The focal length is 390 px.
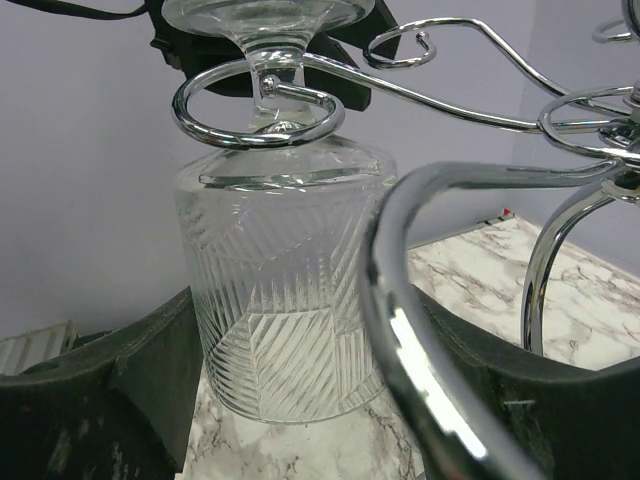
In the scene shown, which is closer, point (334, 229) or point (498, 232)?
point (334, 229)

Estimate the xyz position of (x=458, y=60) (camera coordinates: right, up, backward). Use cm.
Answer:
(19.6, 26.4, -56.3)

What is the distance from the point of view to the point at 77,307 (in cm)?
53.9

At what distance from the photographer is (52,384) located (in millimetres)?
64

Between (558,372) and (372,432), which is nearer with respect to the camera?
(558,372)

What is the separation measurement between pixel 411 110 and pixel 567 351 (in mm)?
373

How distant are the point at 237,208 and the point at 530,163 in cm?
68.9

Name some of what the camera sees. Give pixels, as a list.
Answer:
- wine glass (286,300)
- rack (233,139)

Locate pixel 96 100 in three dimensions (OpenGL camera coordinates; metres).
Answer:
(-0.251, 0.158, -0.430)

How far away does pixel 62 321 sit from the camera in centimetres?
54.4

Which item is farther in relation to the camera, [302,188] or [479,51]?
[479,51]

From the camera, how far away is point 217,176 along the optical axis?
0.308ft

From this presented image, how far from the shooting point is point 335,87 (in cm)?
17.8

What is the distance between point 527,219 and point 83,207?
68.7cm

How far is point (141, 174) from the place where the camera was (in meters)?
0.483

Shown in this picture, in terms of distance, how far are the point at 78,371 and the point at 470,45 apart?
631mm

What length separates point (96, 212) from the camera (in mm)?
486

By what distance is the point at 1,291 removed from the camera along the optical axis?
49.5 cm
